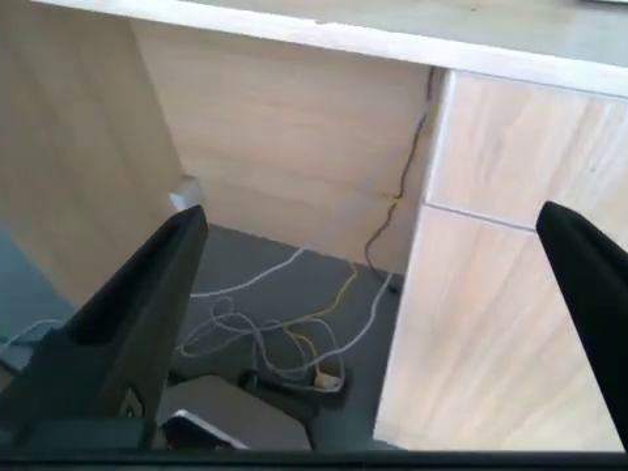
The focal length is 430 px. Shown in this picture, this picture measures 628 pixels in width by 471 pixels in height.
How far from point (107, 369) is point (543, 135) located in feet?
1.005

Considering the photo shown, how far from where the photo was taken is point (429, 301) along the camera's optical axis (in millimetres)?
517

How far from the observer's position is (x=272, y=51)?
894mm

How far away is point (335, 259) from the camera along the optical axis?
1.310 meters

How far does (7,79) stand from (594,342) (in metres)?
0.971

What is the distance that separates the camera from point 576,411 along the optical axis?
2.023ft

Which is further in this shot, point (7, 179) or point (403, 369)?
point (7, 179)

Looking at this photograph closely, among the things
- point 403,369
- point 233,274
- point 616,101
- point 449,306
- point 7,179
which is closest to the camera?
point 616,101

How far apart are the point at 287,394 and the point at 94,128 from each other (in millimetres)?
768

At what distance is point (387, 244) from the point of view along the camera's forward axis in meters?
1.199

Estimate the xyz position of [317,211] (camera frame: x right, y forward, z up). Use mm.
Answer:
(10, 1210, 65)

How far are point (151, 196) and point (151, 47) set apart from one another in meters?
0.389

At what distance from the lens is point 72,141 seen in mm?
948

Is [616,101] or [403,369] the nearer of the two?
[616,101]

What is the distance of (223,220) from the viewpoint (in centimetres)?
142.7

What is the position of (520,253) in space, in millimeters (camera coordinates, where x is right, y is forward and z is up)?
(194, 394, -17)

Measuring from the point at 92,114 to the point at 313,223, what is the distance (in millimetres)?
602

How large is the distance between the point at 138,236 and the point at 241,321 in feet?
1.195

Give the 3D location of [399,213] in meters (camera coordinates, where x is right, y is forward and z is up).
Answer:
(0.219, 1.097, 0.053)

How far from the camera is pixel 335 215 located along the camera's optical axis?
118.9 centimetres

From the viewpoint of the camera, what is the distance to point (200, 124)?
113.4 centimetres

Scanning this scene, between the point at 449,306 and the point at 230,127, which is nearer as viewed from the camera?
the point at 449,306

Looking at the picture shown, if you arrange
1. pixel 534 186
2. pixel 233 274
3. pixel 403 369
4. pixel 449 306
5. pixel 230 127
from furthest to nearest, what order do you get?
1. pixel 233 274
2. pixel 230 127
3. pixel 403 369
4. pixel 449 306
5. pixel 534 186
